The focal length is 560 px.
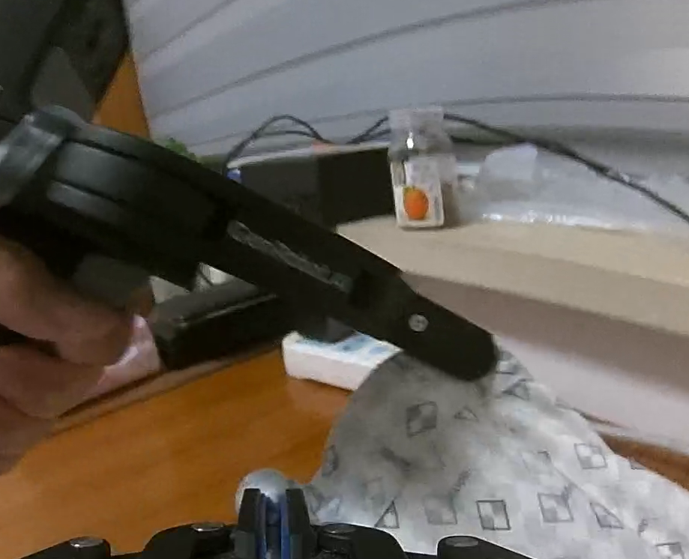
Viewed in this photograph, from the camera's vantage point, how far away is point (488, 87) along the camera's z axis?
431 mm

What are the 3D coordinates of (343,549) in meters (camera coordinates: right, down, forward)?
(0.001, 0.048, 0.093)

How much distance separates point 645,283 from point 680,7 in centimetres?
19.1

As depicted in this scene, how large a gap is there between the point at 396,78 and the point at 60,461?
43.7 cm

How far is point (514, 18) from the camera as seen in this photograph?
1.243ft

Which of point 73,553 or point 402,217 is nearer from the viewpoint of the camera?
point 73,553

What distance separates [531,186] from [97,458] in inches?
14.80

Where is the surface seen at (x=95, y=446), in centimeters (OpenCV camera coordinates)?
(-18.1, 11.9, 36.9)

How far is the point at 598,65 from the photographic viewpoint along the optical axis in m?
0.350

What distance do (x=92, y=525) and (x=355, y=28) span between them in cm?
49.0

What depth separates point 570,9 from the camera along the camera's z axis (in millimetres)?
342

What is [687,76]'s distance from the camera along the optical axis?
301mm

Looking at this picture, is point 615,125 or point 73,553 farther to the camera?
point 615,125

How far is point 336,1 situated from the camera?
1.736 ft

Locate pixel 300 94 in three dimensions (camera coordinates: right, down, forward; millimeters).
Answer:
(-46, -218, 633)

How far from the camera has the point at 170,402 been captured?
0.429m

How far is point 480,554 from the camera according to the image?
84 mm

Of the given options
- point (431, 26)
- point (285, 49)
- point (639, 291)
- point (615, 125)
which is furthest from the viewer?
point (285, 49)

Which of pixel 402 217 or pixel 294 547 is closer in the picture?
pixel 294 547

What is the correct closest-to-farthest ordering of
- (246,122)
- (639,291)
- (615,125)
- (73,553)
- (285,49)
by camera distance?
(73,553)
(639,291)
(615,125)
(285,49)
(246,122)

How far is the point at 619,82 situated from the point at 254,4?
46.6cm

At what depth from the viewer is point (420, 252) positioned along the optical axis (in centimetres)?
37.2

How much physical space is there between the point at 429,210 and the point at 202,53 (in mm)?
542
